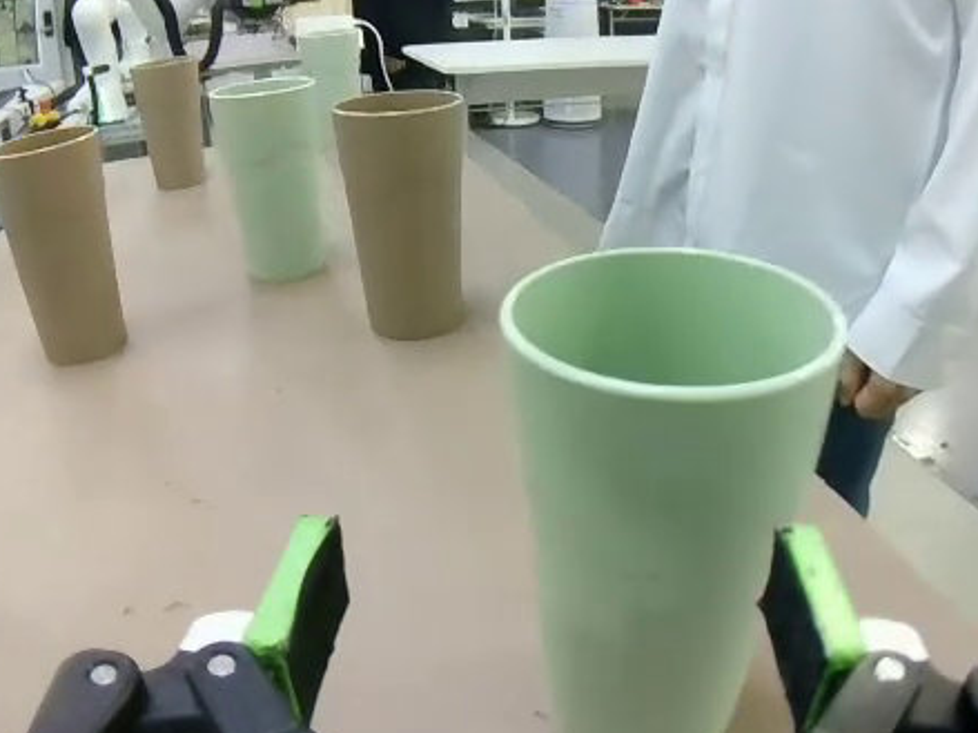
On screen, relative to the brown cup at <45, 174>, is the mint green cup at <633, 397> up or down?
down
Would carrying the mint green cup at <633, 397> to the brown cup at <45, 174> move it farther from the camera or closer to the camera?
farther
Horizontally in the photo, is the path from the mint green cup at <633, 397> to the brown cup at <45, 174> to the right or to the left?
left
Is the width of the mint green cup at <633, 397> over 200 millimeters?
no
